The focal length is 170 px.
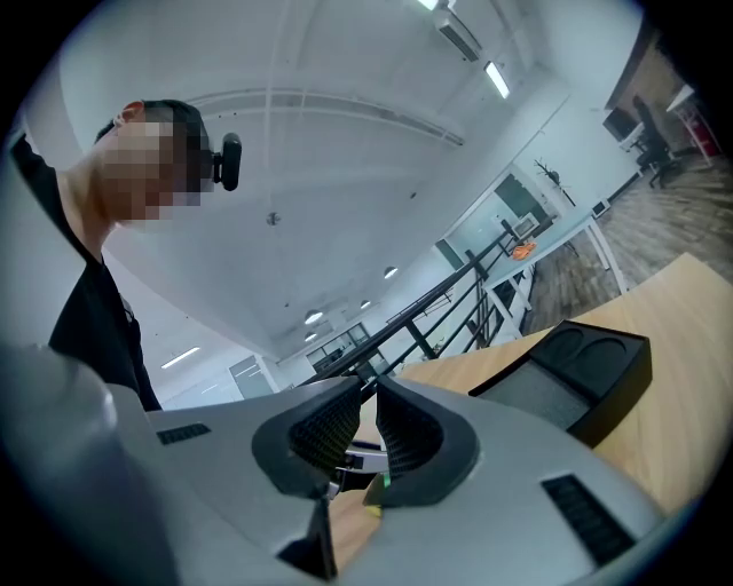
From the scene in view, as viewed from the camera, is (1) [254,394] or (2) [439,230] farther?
(2) [439,230]

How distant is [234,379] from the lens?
12.966ft

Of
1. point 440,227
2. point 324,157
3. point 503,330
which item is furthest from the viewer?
point 440,227

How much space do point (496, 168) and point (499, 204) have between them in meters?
1.753

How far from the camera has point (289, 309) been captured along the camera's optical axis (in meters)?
5.363

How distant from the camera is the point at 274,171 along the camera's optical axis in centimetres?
200.9

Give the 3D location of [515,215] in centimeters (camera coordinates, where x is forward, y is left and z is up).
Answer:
(427.1, -471.3, 242.0)

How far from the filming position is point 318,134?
1901mm

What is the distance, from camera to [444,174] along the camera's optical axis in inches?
162.04

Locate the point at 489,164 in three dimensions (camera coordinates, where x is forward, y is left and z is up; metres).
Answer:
(3.182, -3.003, 3.153)

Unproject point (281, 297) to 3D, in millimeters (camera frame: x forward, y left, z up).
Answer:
(4760, 2547, -164)

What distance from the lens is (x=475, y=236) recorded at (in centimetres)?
549.9

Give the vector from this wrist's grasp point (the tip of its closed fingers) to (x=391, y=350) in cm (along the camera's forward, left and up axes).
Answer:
(789.7, -110.5, -279.4)

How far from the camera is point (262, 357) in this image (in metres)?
4.720

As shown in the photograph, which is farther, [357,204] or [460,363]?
[357,204]

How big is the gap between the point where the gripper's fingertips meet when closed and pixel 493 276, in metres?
2.137

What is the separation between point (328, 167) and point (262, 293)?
340.3 centimetres

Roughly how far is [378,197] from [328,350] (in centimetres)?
672.6

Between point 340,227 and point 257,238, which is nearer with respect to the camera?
point 257,238

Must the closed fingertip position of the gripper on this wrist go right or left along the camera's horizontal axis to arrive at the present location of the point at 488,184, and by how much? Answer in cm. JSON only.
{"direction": "right", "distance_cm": 307.2}

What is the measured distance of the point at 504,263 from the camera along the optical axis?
5.622 ft

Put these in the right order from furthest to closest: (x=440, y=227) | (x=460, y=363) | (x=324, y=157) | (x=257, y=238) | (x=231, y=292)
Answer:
(x=440, y=227) → (x=231, y=292) → (x=257, y=238) → (x=324, y=157) → (x=460, y=363)

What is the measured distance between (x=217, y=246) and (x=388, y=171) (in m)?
3.647

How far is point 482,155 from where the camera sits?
3159mm

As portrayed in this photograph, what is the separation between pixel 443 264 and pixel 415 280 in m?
1.546

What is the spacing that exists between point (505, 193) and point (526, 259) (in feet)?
17.028

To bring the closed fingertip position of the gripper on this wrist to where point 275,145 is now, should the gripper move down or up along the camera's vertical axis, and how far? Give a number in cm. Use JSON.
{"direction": "up", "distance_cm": 196.2}
